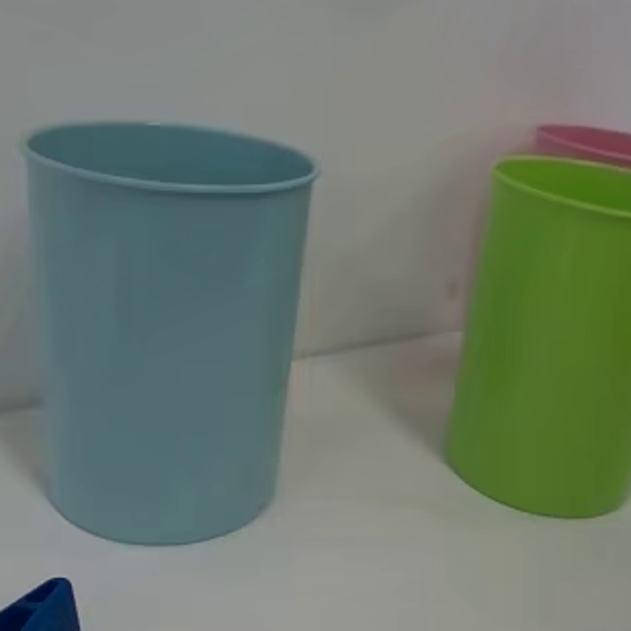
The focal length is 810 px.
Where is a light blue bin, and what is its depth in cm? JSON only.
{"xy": [164, 334], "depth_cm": 42.9}
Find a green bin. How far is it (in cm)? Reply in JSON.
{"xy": [582, 334], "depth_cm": 51.7}
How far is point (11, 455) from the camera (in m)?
0.55
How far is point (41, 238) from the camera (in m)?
0.43
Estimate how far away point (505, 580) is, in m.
0.50
